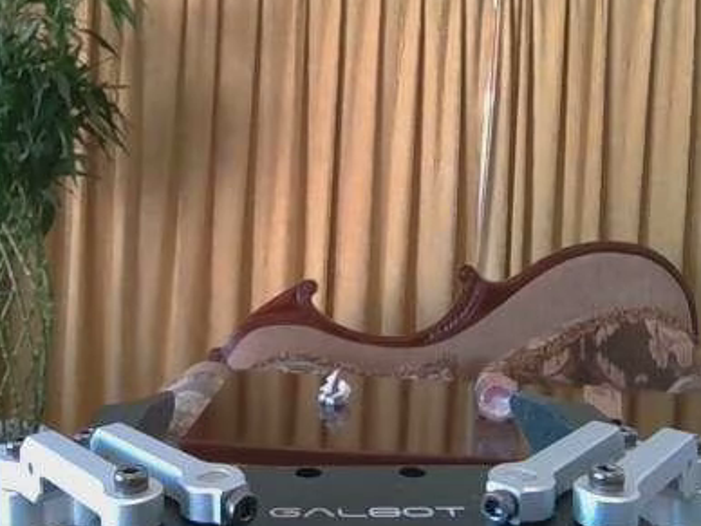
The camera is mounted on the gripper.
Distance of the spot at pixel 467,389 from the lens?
The distance from the camera to the spot at pixel 467,389 is 1238mm.

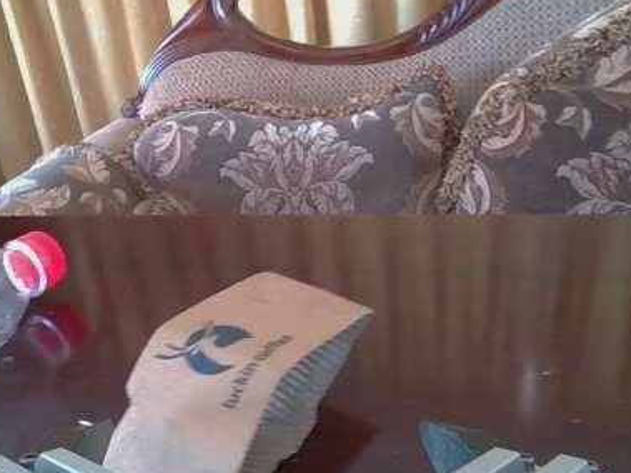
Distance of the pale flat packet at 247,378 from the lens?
The distance from the camera to the pale flat packet at 247,378 is 219mm.

